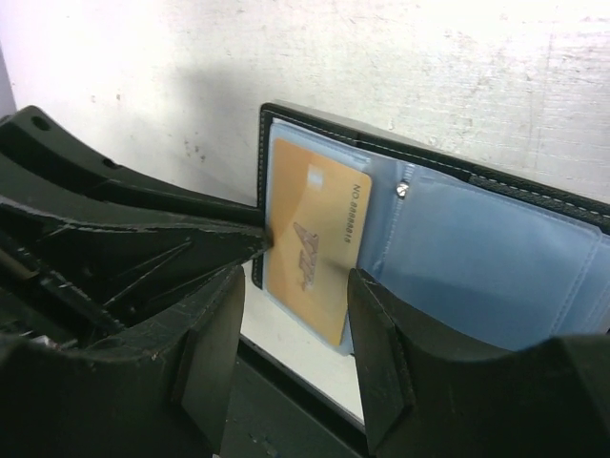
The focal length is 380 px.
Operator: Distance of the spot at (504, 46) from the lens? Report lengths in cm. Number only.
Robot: 10.7
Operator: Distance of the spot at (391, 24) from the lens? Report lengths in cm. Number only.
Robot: 12.8
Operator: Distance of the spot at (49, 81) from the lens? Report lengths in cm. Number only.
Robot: 38.7
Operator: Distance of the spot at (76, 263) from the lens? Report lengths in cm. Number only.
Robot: 15.6
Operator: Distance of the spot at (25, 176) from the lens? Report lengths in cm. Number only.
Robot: 14.3
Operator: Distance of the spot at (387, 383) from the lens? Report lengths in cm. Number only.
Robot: 8.4
